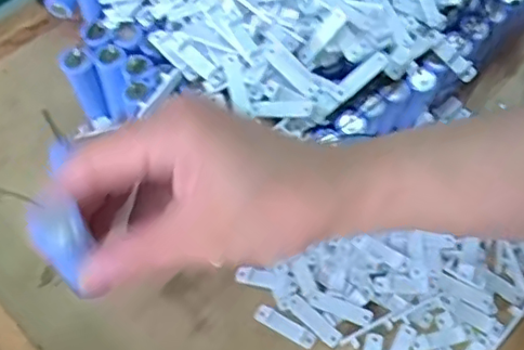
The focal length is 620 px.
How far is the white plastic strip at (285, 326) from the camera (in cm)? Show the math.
Endpoints: (257, 309), (314, 345)
Actual size ≈ 3.9 cm
Size in pixels = √((314 − 257)² + (345 − 309)²) = 67 px
Distance = focal length × actual size ÷ size in pixels = 620 × 3.9 ÷ 67 = 36.1 cm
